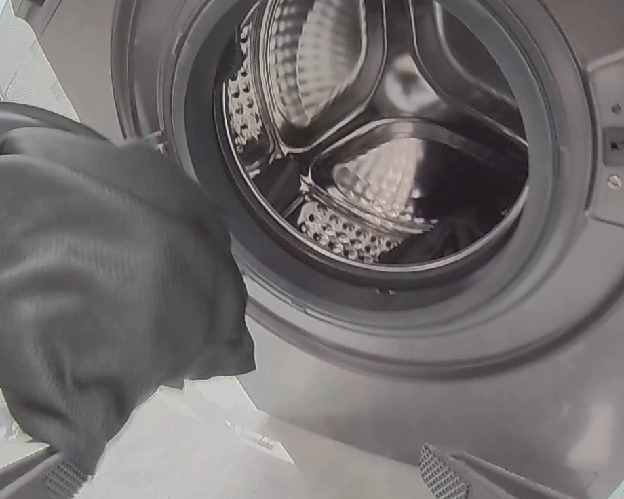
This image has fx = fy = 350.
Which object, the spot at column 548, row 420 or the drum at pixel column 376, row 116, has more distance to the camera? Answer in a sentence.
Comparing the spot at column 548, row 420 with the drum at pixel column 376, row 116, the object at greater depth is the drum at pixel column 376, row 116.

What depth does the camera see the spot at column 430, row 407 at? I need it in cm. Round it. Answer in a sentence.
From the viewpoint of this photo, the spot at column 430, row 407 is 37 centimeters away.

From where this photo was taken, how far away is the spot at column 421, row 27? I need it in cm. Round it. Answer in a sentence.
From the viewpoint of this photo, the spot at column 421, row 27 is 40 centimeters away.

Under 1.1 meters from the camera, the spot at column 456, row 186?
yes

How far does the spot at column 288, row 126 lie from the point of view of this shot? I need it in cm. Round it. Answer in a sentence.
Relative to the camera, the spot at column 288, row 126 sits at a depth of 60 centimeters.

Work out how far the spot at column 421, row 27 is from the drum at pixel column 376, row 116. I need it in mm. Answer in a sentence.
The spot at column 421, row 27 and the drum at pixel column 376, row 116 are 140 millimeters apart.

